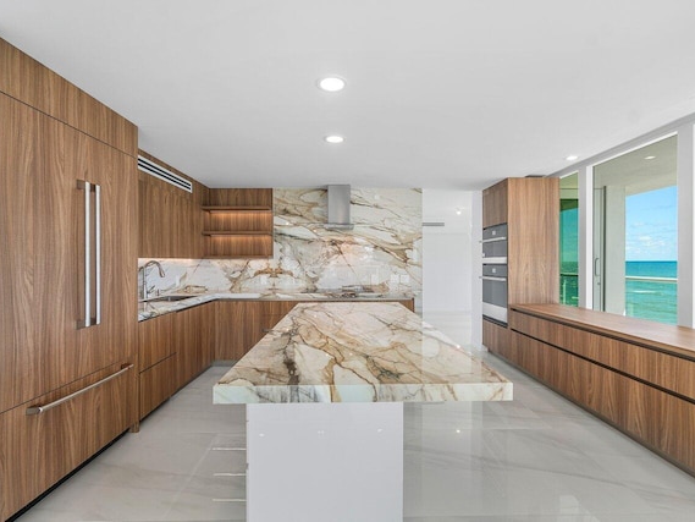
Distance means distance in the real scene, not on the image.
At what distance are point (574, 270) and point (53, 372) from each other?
4980 millimetres

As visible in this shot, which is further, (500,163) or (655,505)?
(500,163)

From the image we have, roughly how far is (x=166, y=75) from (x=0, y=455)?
6.54 ft

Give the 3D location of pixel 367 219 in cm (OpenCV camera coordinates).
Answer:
(28, -59, 564)

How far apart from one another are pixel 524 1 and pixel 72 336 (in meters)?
2.74

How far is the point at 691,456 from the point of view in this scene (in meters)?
2.27

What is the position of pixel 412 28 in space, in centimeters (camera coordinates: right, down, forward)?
(28, -102, 174)

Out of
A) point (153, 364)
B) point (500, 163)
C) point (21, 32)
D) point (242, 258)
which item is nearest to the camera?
point (21, 32)

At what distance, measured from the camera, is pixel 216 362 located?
4.96 meters

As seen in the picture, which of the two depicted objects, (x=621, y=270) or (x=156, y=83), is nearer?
(x=156, y=83)

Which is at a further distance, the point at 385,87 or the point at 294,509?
the point at 385,87

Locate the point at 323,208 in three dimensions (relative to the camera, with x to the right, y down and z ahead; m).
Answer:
(-0.34, -0.74, 5.61)

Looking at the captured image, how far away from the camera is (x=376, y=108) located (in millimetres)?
2664

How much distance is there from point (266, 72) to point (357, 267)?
3720mm

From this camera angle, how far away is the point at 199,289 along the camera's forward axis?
5.43 metres

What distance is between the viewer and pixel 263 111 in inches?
107

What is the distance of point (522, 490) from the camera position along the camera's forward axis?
86.0 inches

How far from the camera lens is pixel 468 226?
1005cm

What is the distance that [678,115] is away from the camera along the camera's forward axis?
294 centimetres

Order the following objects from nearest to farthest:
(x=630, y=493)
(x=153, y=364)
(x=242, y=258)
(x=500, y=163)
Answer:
(x=630, y=493)
(x=153, y=364)
(x=500, y=163)
(x=242, y=258)

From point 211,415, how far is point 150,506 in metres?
1.25

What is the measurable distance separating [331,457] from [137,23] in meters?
1.90

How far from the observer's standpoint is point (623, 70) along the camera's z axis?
83.7 inches
